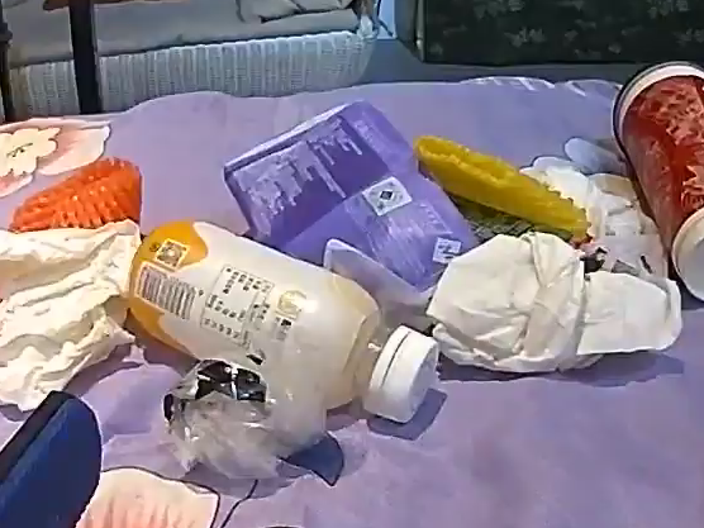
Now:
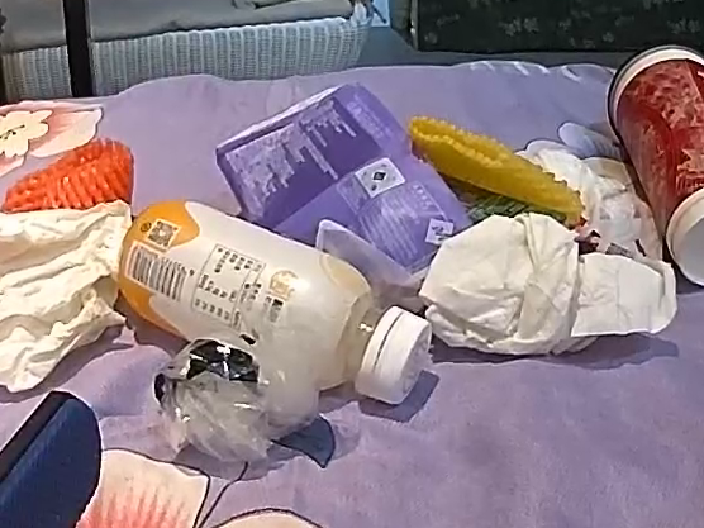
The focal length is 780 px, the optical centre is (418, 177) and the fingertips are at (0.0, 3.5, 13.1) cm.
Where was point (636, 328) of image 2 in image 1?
[642, 346]
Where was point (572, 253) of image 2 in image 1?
[578, 272]
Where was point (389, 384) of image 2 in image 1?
[397, 402]
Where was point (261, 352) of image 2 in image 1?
[269, 372]
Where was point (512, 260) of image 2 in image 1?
[518, 279]
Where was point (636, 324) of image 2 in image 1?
[642, 342]
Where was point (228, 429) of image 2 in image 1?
[237, 448]
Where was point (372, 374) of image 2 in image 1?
[380, 392]
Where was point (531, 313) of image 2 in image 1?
[537, 331]
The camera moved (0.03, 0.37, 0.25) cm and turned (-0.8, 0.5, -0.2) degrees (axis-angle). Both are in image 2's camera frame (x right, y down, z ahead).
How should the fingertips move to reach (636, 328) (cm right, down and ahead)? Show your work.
Same point in image 1: (642, 346)
Lens distortion: small
Corrected for the turn = (642, 346) rotated by (0.8, -0.5, 0.2) degrees = (633, 335)
Parallax in y = 335 - 328 = 7 px, too small to triangulate
Depth by eye ~ 33.6 cm
Right of the camera ~ 9.8 cm
Down from the camera ~ 6.8 cm
From the fingertips = (right, down, depth) - fingertips = (9.8, 6.8, 33.6) - (0.0, 3.5, 13.1) = (9.8, 3.3, 20.5) cm
Between the fingers? no
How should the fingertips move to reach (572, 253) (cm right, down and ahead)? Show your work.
Same point in image 1: (578, 272)
Lens distortion: small
Corrected for the turn = (578, 272) rotated by (0.8, -0.5, 0.2) degrees = (570, 261)
Parallax in y = 261 - 253 = 8 px, too small to triangulate
Depth by eye ~ 34.6 cm
Right of the camera ~ 7.0 cm
Down from the camera ~ 3.4 cm
From the fingertips = (right, down, depth) - fingertips = (7.0, 3.4, 34.6) - (0.0, 3.5, 13.1) = (7.0, -0.1, 21.5) cm
Between the fingers? no
